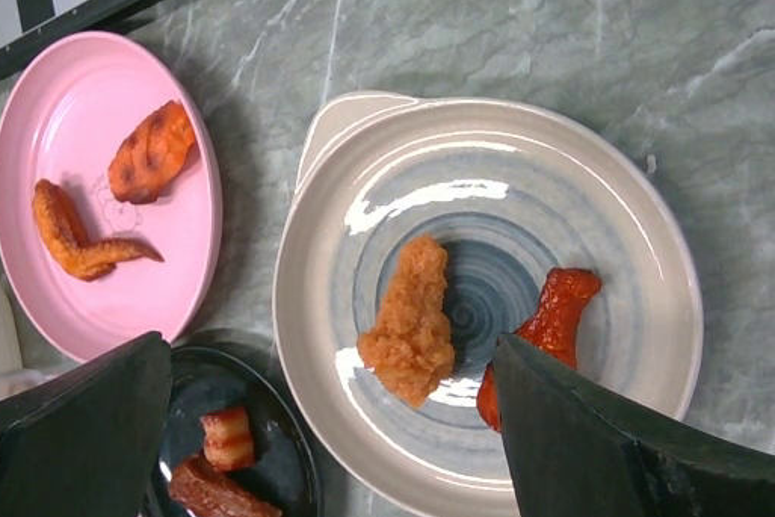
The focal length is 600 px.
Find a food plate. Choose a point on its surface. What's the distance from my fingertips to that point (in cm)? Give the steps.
Where the fingertips would meet: pixel (330, 344), depth ≈ 14.9 cm
Food plate: pixel (518, 189), depth ≈ 24.7 cm
Ahead = object depth − fingertip depth = 24.7 − 14.9 = 9.8 cm
Right of the fingertips ≈ 7.5 cm
Down from the fingertips ≈ -5.2 cm
Total distance = √(ahead² + right² + down²) = √(9.8² + 7.5² + (-5.2)²) = 13.4 cm
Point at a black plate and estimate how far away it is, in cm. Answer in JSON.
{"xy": [210, 380], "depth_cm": 34.3}
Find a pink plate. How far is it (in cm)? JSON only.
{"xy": [89, 88], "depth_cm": 37.0}
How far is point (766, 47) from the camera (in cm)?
20.9
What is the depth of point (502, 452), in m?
0.265
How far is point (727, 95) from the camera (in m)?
0.217
